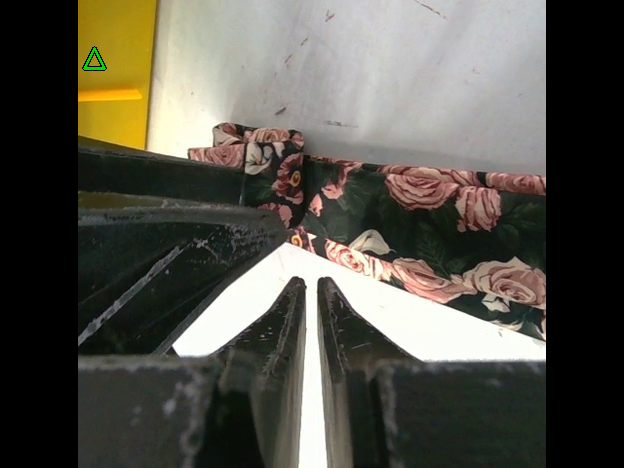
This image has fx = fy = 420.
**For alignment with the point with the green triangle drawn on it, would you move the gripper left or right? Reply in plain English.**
For the point with the green triangle drawn on it, it's left.

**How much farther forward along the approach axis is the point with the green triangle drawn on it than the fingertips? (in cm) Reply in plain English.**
12.7 centimetres from the fingertips.

